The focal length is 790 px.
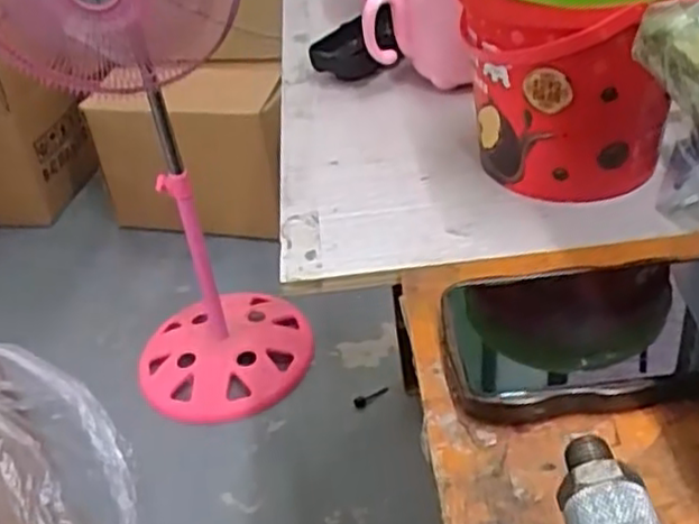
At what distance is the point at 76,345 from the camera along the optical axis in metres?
1.60

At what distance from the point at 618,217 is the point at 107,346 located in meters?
1.29

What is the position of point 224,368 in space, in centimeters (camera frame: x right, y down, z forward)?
(-21.2, 18.1, 136.0)

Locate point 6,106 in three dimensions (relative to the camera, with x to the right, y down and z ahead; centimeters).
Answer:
(-76.8, -34.9, 174.6)

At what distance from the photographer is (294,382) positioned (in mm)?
1347

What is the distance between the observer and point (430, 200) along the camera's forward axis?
46.6 centimetres

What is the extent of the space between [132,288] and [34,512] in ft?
3.21

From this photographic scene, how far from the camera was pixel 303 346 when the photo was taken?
138.4 centimetres

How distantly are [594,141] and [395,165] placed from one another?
129 millimetres

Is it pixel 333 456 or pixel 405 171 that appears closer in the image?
pixel 405 171

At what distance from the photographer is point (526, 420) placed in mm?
328

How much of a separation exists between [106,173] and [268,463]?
35.00 inches

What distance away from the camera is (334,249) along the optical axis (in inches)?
17.40

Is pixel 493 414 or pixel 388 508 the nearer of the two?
pixel 493 414

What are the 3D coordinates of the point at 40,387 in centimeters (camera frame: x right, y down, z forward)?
(-32.3, 13.1, 83.5)

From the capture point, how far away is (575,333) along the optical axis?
0.53 metres

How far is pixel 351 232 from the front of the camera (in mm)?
453

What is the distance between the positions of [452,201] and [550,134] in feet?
0.23

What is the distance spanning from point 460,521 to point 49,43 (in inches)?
38.71

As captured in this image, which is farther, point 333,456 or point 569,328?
point 333,456

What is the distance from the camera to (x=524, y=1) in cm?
37.8

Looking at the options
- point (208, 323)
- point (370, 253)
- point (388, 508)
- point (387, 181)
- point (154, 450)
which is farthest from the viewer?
point (208, 323)

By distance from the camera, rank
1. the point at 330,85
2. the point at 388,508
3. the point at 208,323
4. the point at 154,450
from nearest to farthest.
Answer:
the point at 330,85, the point at 388,508, the point at 154,450, the point at 208,323
